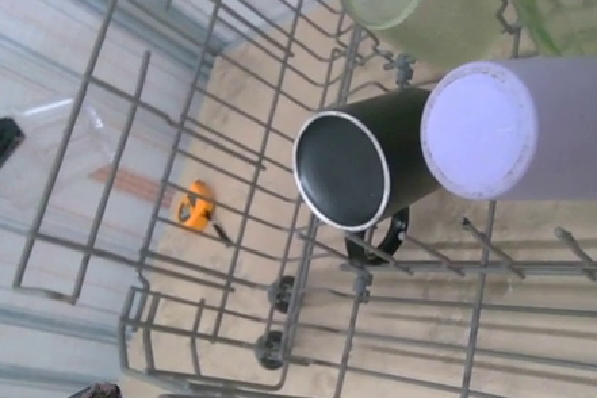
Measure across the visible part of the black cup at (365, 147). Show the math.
Physical size ≈ 7.4 cm
Endpoints: (353, 103), (384, 216)
Apparent size = √((384 - 353)² + (216 - 103)²) = 117 px
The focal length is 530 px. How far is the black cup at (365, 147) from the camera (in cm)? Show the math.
Distance = focal length × physical size / apparent size = 530 × 7.4 / 117 = 33.5 cm
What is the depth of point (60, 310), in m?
0.735
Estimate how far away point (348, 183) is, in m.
0.347
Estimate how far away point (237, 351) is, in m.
0.555
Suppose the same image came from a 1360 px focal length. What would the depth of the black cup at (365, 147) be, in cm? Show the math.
Distance = focal length × physical size / apparent size = 1360 × 7.4 / 117 = 86.0 cm
